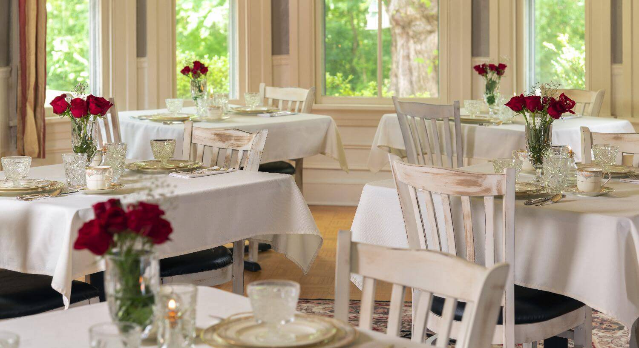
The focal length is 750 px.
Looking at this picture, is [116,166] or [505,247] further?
[116,166]

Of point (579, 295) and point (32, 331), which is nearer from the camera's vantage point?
point (32, 331)

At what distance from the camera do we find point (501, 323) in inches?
81.2

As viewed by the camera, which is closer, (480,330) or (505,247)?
(480,330)

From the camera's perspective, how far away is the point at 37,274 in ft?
7.46

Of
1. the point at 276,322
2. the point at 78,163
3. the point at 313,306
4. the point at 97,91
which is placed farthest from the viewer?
the point at 97,91

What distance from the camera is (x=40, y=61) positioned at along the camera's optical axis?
4629 millimetres

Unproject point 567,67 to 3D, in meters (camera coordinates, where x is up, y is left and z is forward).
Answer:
(0.77, -1.80, 5.42)

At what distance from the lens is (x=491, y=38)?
5488 millimetres

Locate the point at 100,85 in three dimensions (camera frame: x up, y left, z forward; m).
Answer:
(0.63, 1.55, 5.30)

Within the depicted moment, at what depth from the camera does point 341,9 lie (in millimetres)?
5891

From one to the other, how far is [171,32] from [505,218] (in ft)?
13.4

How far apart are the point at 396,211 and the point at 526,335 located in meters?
0.58

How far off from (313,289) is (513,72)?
8.71 feet

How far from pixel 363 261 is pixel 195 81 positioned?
3.04 m

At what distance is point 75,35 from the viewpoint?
204 inches

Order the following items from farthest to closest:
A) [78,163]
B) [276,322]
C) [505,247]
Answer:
[78,163]
[505,247]
[276,322]

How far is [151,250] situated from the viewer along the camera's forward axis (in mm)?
1069

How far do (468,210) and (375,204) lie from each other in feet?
1.63

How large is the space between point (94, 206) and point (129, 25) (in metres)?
4.46

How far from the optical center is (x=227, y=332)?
1.20m

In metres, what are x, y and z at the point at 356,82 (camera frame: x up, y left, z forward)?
(0.73, -0.30, 5.95)

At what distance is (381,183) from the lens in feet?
8.22
